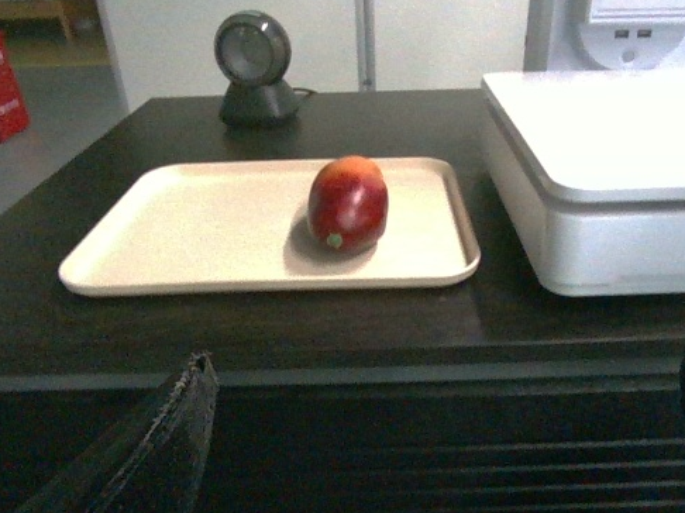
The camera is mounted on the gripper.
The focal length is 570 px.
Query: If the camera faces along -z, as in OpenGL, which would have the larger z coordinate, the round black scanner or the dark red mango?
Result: the dark red mango
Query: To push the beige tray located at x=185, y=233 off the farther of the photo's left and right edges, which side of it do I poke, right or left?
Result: left
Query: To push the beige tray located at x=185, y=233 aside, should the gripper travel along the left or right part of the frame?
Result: left
